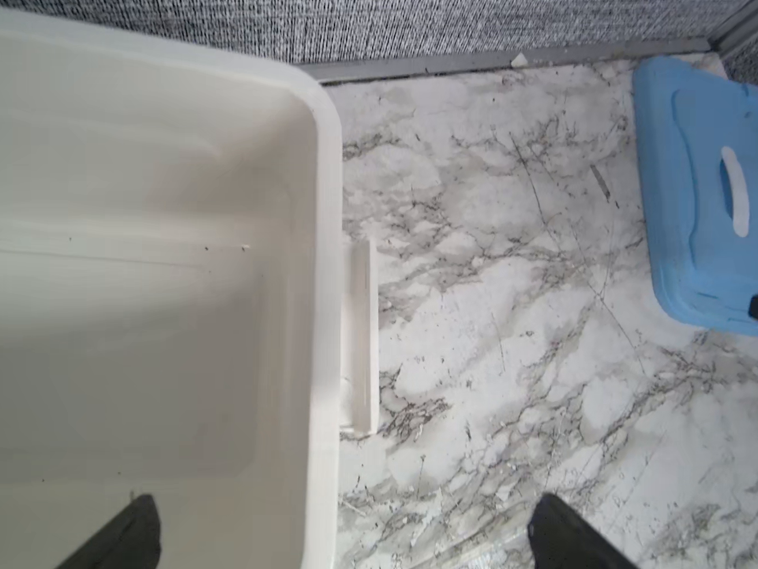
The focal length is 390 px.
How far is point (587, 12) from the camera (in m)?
0.474
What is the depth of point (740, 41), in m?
0.571
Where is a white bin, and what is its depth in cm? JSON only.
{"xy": [59, 203], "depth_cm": 28.3}
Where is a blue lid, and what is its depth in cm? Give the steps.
Pixel: (724, 195)
Edge pixels: (709, 73), (744, 332)
Size in the image = sqrt((744 - 709)^2 + (332 - 73)^2) = 261 px
True size: about 32.4 cm
Depth = focal length * true size / size in the image = 390 * 32.4 / 261 = 48.4 cm
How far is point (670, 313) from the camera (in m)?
0.428
